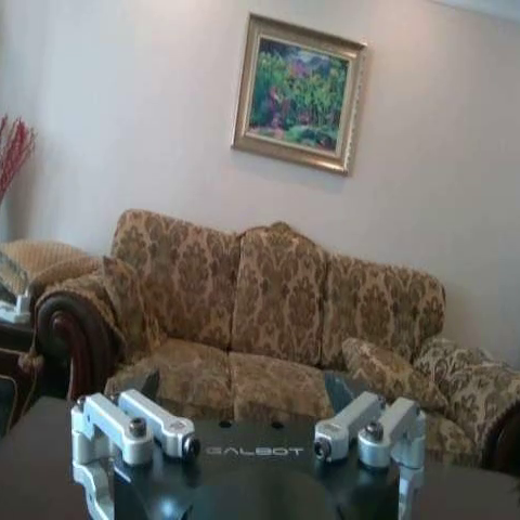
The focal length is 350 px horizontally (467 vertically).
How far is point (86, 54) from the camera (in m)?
2.227
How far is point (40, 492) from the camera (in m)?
0.673
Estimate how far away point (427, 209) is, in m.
2.369
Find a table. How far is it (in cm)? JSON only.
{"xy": [4, 476], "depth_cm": 69.7}
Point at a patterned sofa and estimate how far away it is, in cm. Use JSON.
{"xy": [274, 313], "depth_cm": 201.6}
